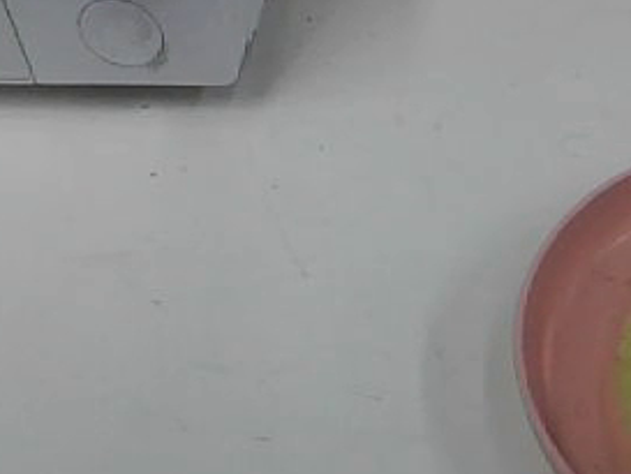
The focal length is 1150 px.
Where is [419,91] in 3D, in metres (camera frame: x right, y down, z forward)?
(0.049, -0.068, 0.546)

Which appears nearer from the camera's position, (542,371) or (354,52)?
(542,371)

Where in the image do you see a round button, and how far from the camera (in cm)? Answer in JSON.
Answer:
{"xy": [119, 31], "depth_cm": 51.9}

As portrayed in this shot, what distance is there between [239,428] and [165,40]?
186 mm

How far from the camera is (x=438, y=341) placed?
44.1 cm

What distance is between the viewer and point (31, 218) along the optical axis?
20.14 inches

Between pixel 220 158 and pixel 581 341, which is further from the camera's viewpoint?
pixel 220 158

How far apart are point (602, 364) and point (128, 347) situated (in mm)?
182

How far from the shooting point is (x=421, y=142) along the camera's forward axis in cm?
52.1

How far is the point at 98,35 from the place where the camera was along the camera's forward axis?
0.523 metres

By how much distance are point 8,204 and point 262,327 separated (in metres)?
0.137

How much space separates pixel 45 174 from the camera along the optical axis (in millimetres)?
530

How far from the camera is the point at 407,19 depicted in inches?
23.02

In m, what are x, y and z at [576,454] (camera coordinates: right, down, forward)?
(0.090, 0.075, 0.389)

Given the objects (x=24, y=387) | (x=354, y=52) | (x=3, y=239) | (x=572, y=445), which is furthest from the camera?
(x=354, y=52)

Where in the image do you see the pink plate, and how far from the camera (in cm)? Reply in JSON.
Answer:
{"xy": [567, 301], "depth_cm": 43.3}

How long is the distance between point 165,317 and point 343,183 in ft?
0.328

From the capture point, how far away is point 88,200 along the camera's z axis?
0.517 metres

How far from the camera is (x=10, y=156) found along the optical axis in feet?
1.775
